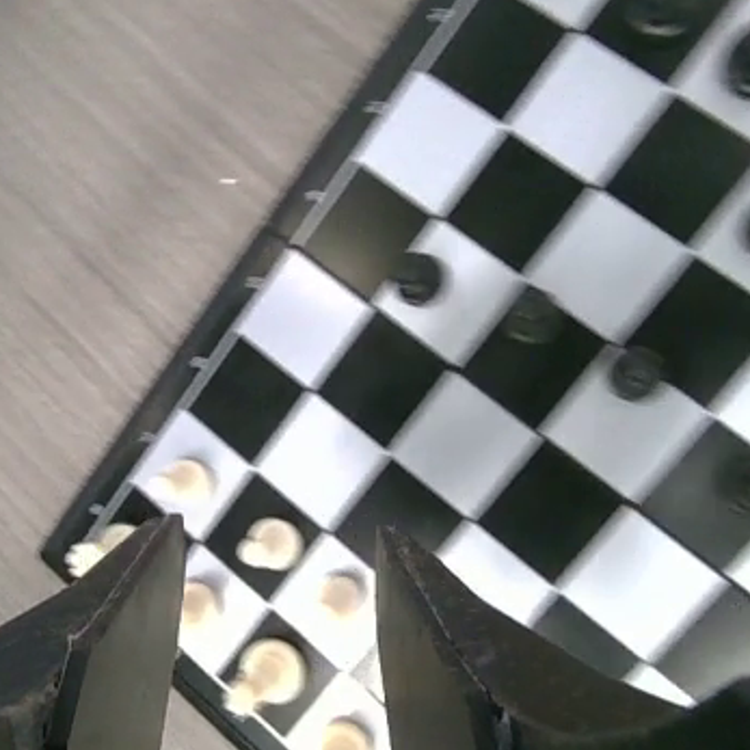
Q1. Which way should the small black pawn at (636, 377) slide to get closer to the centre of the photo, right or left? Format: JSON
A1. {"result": "left"}

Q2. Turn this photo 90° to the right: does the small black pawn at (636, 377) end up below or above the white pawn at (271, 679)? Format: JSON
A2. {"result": "below"}

